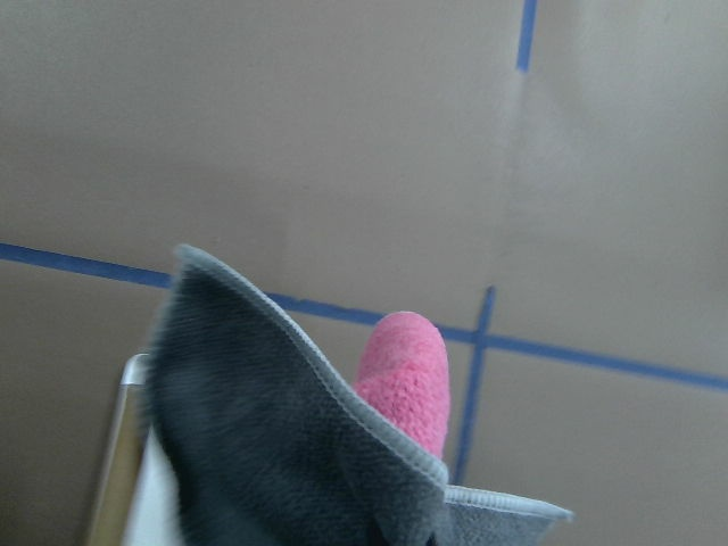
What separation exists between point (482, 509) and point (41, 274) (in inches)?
12.91

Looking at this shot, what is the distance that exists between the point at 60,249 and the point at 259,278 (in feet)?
0.427

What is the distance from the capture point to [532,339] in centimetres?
42.6

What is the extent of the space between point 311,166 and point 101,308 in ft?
0.573

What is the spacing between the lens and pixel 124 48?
1.209ft

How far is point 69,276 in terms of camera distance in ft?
1.140

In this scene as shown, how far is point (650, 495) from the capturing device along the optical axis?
440 millimetres

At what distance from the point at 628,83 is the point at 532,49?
9.7cm

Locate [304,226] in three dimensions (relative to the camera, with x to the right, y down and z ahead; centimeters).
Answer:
(-4.4, -3.6, 38.9)

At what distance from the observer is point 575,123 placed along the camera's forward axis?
45.4 centimetres

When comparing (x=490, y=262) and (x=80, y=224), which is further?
(x=490, y=262)

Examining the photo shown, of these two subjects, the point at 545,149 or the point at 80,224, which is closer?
the point at 80,224

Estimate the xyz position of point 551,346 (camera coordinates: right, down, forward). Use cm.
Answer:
(15.1, 5.7, 42.9)

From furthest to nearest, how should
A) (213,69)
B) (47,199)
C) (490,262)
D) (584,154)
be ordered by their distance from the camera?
(584,154), (490,262), (213,69), (47,199)

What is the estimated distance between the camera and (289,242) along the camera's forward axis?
0.385m

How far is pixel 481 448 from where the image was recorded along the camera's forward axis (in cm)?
40.7

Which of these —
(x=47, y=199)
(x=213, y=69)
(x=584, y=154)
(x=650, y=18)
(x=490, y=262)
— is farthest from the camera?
(x=650, y=18)

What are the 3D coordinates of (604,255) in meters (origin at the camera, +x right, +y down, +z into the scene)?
(0.204, -0.018, 0.449)

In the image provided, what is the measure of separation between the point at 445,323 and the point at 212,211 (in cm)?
19.2

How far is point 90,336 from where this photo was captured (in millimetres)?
347

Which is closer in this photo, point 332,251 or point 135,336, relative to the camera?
point 135,336

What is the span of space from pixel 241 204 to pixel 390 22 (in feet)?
0.623

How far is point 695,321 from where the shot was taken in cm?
46.3
